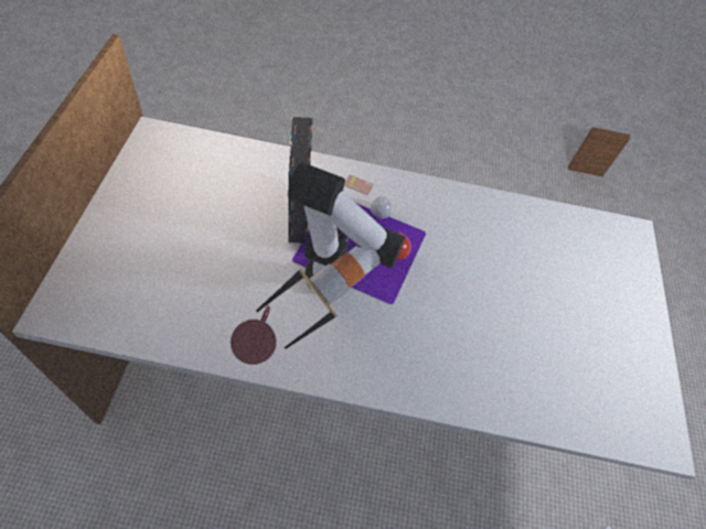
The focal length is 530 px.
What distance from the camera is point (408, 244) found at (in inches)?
58.56

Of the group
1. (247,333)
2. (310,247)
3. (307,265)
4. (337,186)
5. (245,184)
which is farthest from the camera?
(245,184)

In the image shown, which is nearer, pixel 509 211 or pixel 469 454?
pixel 509 211

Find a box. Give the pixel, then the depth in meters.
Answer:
(296,157), 1.324 meters

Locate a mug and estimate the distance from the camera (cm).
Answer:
[254,341], 107.3 cm

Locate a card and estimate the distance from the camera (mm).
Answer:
(359, 184), 1675 mm

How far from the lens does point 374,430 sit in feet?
6.59

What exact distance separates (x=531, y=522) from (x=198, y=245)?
149.0 cm

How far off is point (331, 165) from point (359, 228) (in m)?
0.67

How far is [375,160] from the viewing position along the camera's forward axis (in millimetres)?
2770

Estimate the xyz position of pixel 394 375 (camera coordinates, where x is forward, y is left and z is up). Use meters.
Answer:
(1.342, -0.104, -0.279)

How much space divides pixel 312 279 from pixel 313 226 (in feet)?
0.37

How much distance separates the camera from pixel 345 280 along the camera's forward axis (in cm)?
113.3

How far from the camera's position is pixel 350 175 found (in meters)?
1.69

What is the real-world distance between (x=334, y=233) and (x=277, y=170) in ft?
1.80

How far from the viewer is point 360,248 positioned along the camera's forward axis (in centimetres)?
115.5

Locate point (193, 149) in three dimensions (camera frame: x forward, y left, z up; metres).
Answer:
(1.688, 0.504, 0.365)

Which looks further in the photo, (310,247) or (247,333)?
(310,247)

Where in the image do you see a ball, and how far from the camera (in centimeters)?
[382,207], 155.5 centimeters

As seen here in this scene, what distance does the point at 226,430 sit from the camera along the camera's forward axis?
1.95 m

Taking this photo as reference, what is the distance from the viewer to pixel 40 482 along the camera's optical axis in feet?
5.91
